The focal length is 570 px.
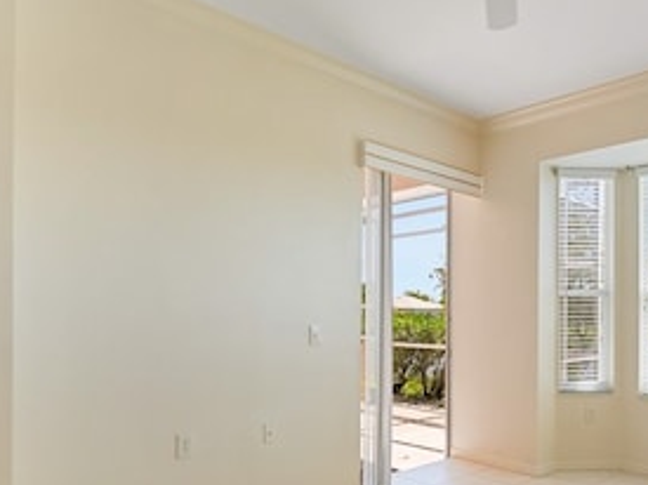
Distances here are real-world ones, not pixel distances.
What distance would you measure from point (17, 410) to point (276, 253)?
152 centimetres

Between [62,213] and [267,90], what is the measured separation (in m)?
1.37

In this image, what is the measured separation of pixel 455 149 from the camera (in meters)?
4.69

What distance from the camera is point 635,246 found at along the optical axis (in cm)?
421

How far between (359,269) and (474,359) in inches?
58.8

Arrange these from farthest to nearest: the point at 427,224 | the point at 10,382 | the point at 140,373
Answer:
the point at 427,224, the point at 140,373, the point at 10,382

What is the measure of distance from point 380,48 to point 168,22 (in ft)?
3.85

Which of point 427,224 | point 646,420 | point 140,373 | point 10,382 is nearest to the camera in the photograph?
point 10,382

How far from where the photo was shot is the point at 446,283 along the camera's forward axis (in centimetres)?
506

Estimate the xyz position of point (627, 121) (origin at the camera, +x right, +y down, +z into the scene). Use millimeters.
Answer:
(2195, -879, 3801)

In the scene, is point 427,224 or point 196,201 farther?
point 427,224

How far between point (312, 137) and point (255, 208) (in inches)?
25.1

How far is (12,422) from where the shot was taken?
8.59 ft

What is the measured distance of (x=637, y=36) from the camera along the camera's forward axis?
3172 mm

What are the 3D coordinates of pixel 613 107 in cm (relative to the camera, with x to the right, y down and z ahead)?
(213, -100, 390)

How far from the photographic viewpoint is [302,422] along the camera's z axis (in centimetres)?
366

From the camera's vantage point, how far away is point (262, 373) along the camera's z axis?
3.53 metres

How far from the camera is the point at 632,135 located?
3.76 m

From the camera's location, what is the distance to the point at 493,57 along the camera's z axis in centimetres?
364

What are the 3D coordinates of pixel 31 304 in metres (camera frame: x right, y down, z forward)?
(-1.24, 0.31, 2.90)

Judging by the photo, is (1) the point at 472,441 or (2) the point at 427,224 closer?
(1) the point at 472,441

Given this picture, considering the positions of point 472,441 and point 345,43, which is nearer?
point 345,43

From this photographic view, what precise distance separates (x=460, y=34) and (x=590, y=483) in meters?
3.27
